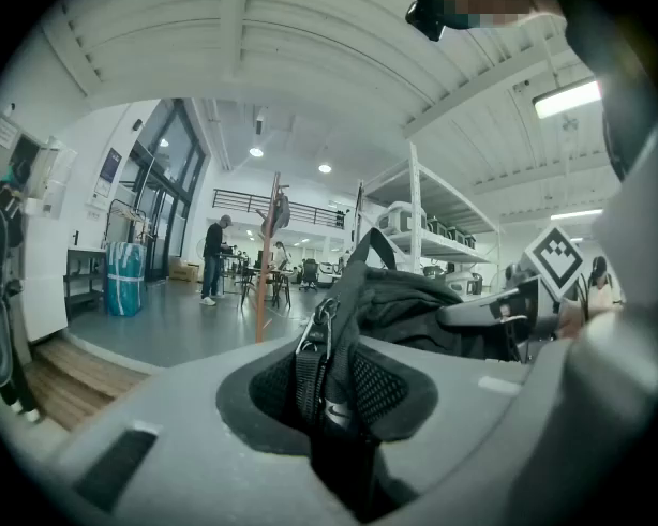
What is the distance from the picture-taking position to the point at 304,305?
3513mm

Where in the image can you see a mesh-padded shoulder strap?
[386,395]

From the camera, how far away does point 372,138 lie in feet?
4.974

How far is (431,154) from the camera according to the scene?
1786mm

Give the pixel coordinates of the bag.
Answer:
(409, 306)

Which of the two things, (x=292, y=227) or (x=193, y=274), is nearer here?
(x=193, y=274)

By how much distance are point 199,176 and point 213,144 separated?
4.059ft

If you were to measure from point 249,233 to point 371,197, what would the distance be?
238.89 inches

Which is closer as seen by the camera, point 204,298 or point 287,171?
point 204,298

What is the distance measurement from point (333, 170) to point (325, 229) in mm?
2549

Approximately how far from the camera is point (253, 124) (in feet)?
12.476

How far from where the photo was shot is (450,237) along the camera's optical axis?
48.68 inches

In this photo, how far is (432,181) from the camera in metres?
0.925

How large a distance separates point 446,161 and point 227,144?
656.3 centimetres

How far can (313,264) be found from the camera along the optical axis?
5526 mm

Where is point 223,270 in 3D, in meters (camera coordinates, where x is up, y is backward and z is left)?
(-0.160, -2.833, 2.060)

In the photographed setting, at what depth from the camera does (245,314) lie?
2460 millimetres

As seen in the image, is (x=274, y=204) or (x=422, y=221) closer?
(x=274, y=204)

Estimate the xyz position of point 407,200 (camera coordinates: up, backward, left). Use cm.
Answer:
(55.1, -132.0, -70.7)
